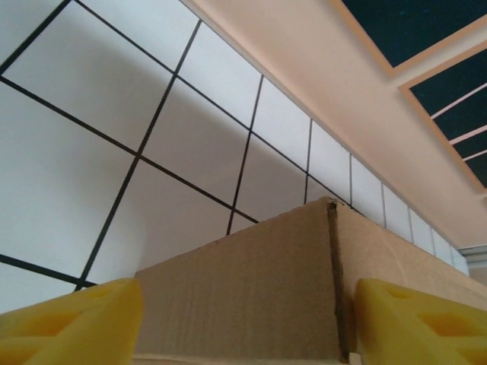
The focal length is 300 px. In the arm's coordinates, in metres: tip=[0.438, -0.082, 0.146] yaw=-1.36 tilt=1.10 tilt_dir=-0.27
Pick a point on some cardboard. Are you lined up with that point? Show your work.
Cardboard: at (264, 293)
Going straight down, the gripper lands at: (99, 310)
Gap right in the image ≈ 0.014 m
Gap up in the image ≈ 0.001 m
Image right, in the arm's axes = (cos(yaw), sin(yaw)) = (cos(-1.36), sin(-1.36)) = (0.209, -0.978)
Image up, in the arm's axes = (-sin(yaw), cos(yaw)) = (0.978, 0.209)
Move = gap right × image right + gap up × image up = 0.014 × (0.209, -0.978) + 0.001 × (0.978, 0.209) = (0.004, -0.013) m
New position = tip + move = (0.438, -0.082) + (0.004, -0.013) = (0.442, -0.095) m
Length of the move = √(0.004² + (-0.013)²) = 0.014 m
Lined up (within 0.02 m)? 0.014 < 0.02, so yes
